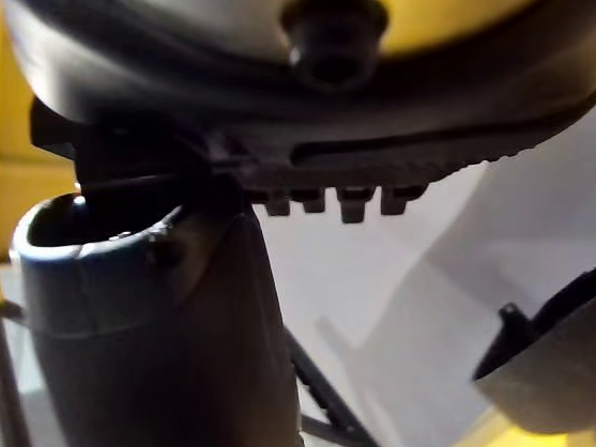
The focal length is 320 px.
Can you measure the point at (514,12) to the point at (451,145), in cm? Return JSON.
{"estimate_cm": 2.4}
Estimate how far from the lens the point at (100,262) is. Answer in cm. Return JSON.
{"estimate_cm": 5.3}
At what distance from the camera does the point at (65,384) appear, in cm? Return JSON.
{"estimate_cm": 5.6}
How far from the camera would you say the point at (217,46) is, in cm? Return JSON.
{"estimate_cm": 5.4}
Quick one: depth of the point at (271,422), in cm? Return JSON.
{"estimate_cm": 7.4}
